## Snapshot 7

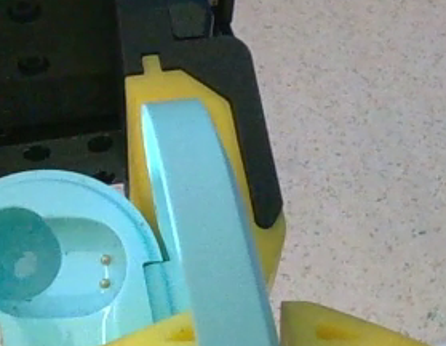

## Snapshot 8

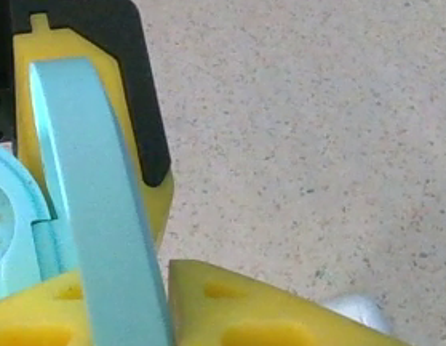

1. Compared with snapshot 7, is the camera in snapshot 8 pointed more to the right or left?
right
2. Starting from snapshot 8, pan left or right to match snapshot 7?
left
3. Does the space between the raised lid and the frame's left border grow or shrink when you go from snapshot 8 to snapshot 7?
grow
